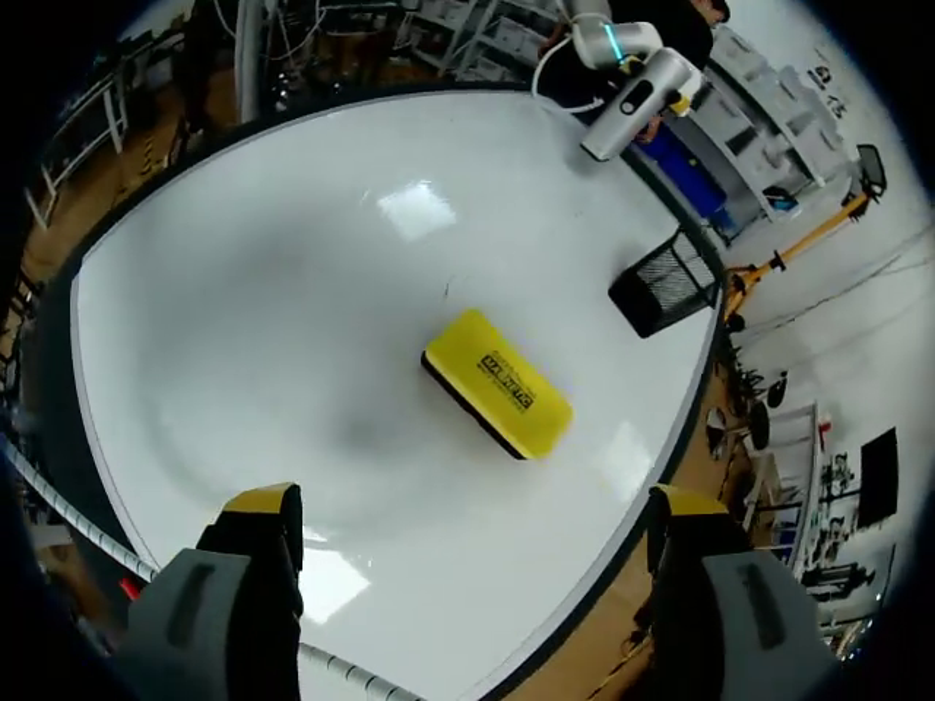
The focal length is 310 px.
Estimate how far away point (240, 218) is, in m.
0.195
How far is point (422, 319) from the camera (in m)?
0.227
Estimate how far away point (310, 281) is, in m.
0.204
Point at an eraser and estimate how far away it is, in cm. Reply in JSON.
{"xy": [497, 383], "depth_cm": 20.2}
